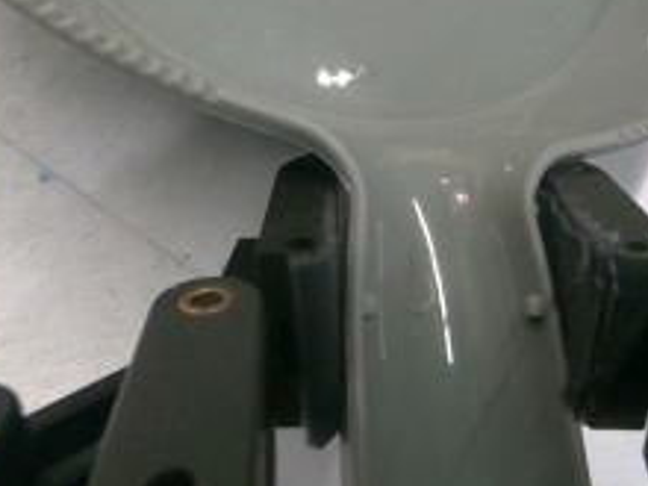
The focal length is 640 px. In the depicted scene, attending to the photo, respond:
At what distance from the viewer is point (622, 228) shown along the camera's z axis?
0.269 ft

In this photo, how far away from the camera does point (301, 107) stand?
0.124 metres

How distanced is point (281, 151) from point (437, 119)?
0.032 m

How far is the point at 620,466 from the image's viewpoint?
13.3 cm

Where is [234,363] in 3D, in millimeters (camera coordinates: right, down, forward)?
(-9, 13, 69)

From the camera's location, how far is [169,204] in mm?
129

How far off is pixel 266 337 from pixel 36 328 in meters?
0.062

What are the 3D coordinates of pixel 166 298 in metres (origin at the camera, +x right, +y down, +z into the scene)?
(-0.019, 0.007, 0.081)

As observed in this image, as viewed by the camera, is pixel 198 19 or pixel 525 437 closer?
pixel 525 437

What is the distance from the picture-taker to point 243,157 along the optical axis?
0.434 feet

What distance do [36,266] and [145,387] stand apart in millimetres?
65

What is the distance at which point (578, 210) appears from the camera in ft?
0.290

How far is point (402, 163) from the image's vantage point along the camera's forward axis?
0.342ft

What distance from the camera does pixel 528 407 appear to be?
0.083 m

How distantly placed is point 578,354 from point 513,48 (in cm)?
8.0

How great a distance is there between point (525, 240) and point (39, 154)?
0.298 ft

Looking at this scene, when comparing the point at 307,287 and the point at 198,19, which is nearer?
the point at 307,287

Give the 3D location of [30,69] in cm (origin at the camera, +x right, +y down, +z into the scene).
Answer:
(-5.6, -3.3, 13.1)

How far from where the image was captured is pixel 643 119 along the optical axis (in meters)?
0.110

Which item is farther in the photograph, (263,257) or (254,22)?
(254,22)

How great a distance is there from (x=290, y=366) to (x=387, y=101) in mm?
64
